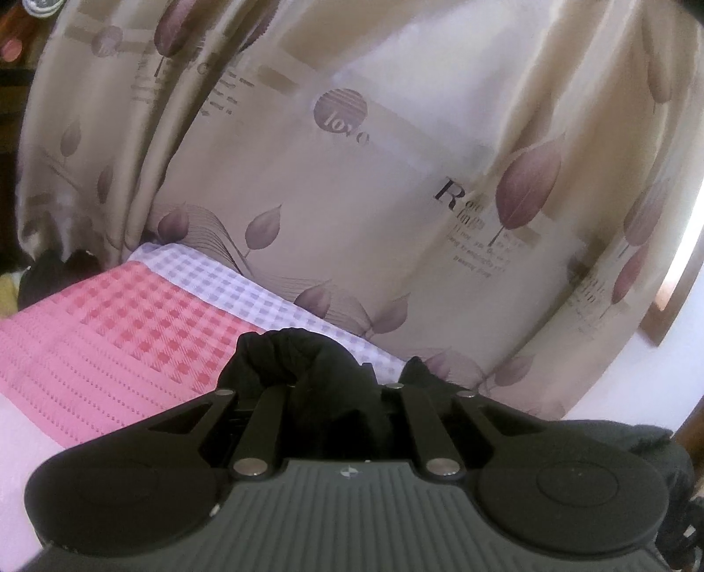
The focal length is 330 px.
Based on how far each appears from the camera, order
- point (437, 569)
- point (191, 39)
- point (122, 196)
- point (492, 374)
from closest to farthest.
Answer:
1. point (437, 569)
2. point (191, 39)
3. point (122, 196)
4. point (492, 374)

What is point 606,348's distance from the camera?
502mm

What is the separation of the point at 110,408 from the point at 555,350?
2.129 ft

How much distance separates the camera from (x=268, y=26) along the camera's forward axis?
1.064 ft

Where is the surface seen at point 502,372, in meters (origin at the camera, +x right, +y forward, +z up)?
(0.288, 0.553, -0.148)

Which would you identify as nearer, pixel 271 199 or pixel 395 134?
pixel 395 134

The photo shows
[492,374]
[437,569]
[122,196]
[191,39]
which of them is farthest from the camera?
[492,374]

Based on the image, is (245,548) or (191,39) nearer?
(245,548)

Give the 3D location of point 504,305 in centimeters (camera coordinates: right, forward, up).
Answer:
(26.2, 50.8, -2.0)

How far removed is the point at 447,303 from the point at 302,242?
0.252m

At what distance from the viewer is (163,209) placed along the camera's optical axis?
0.472 m

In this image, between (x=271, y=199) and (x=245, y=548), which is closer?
(x=245, y=548)

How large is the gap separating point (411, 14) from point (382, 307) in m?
0.483

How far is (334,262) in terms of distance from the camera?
21.02 inches

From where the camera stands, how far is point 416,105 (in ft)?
1.384

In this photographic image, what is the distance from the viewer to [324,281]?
21.61 inches

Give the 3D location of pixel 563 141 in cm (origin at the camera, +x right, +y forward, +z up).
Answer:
(29.6, 34.5, 20.9)

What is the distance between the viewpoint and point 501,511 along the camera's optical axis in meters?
0.044

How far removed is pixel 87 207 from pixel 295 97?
1.737ft

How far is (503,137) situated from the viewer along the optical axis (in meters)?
0.403

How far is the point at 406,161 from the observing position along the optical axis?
459 mm

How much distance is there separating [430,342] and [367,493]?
51.6 centimetres

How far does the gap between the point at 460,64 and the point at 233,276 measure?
506 mm
